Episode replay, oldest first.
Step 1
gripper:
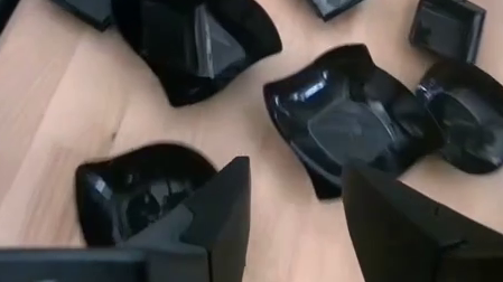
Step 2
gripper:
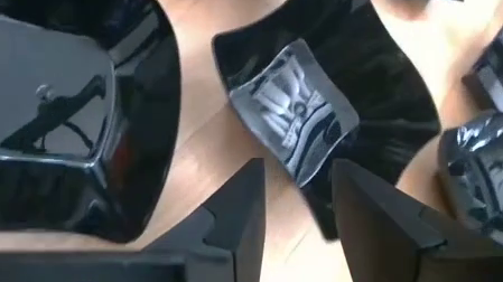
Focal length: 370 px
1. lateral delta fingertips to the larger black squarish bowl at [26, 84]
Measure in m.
left by 0.089
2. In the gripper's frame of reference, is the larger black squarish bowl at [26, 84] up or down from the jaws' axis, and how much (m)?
up by 0.023
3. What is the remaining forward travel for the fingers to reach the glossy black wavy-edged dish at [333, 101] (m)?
0.069
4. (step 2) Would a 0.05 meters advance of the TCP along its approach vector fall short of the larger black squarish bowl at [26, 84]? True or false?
false
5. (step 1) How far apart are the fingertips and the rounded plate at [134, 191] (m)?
0.149
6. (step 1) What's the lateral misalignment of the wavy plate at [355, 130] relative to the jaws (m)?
right by 0.055
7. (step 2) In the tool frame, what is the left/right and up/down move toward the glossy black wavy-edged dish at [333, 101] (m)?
right by 0.025, up by 0.002
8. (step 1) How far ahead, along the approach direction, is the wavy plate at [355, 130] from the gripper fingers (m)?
0.130
